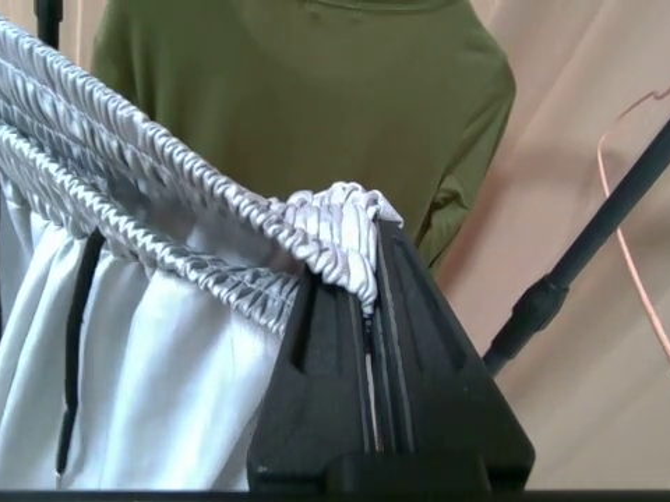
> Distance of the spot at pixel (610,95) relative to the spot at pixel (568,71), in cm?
6cm.
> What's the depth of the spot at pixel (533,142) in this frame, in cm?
62cm.
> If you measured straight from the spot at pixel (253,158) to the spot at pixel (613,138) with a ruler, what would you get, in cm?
45cm.
